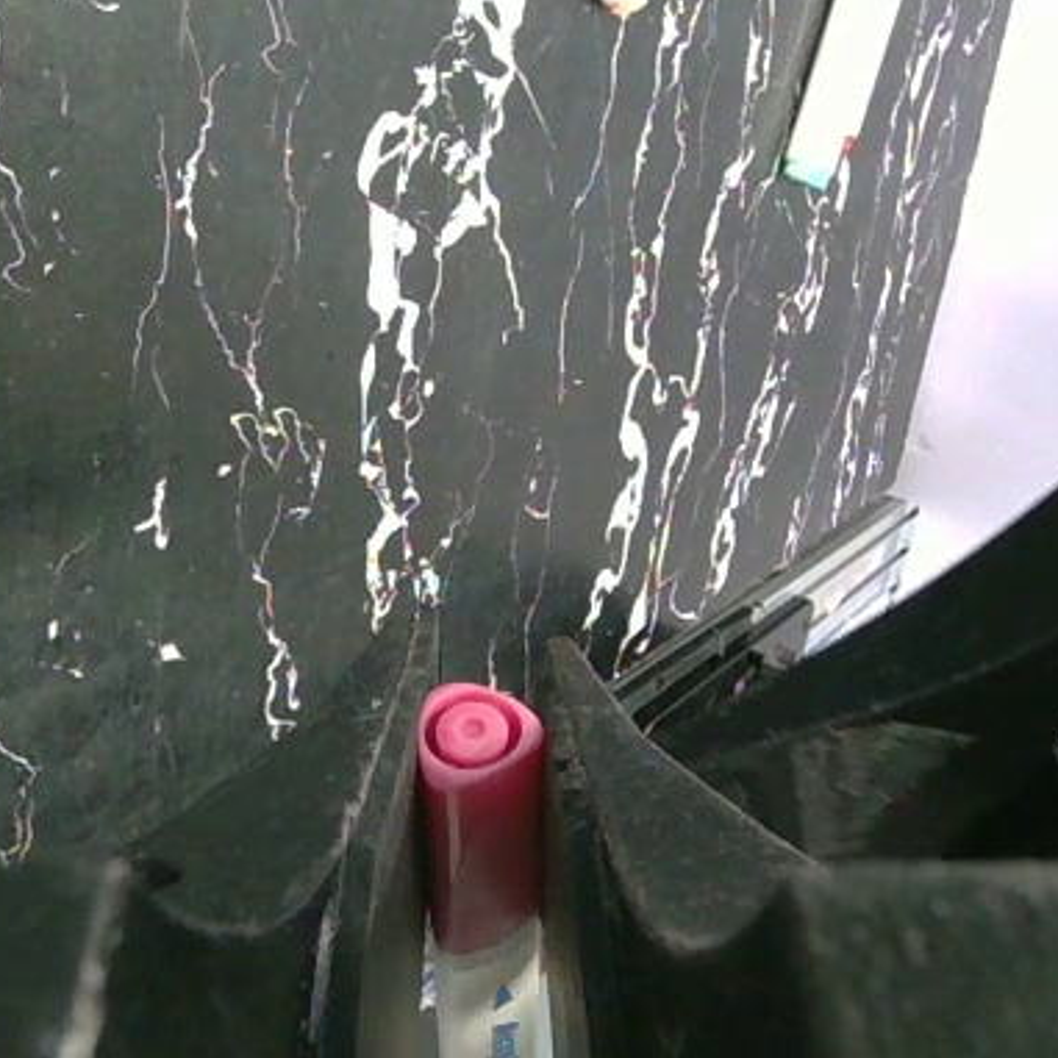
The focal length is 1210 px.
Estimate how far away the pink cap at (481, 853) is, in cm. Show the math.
Real span ≈ 2.6 cm
Endpoints: (481, 687), (481, 948)
Apparent span = 948 − 687 = 261 px
Distance from the camera = focal length × real span ÷ apparent span = 1210 × 2.6 ÷ 261 = 12.1 cm
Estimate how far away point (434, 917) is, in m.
0.116
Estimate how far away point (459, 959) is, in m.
0.119
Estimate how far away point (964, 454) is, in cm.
78.8
